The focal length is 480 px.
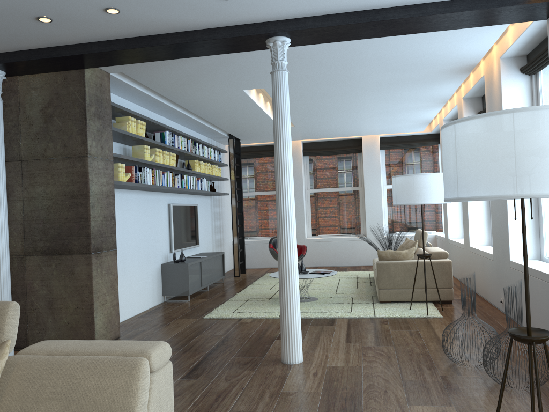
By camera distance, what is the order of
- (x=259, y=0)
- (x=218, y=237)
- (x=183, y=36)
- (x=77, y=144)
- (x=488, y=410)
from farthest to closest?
(x=218, y=237), (x=77, y=144), (x=183, y=36), (x=259, y=0), (x=488, y=410)

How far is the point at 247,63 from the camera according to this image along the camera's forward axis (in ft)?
17.2

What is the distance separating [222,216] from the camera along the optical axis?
10.9 meters

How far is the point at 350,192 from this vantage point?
37.5ft

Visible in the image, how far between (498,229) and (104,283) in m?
4.65

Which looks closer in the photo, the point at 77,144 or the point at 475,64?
the point at 77,144

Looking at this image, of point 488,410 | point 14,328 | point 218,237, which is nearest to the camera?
point 14,328

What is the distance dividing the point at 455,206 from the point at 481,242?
6.33 ft

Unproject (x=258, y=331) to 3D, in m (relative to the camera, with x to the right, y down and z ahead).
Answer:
(-0.18, 1.42, 5.41)

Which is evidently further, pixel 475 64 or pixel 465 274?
pixel 465 274

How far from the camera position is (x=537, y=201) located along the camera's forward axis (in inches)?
212

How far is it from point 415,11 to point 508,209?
2.71m

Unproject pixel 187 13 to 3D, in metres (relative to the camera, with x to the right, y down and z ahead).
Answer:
(-0.71, -1.57, 3.88)

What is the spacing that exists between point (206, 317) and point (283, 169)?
2.81 m

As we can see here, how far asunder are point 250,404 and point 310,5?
10.1 feet

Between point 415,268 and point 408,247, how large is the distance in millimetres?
899

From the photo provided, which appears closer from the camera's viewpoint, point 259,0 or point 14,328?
point 14,328

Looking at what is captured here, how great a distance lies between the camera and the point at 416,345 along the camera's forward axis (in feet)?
15.1

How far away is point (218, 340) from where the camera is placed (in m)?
5.09

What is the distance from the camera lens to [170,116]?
783 centimetres

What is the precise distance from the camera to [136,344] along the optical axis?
2.43 m

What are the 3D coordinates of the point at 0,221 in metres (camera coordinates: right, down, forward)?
(-2.74, 0.16, 4.76)

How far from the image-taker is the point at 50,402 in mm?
2168
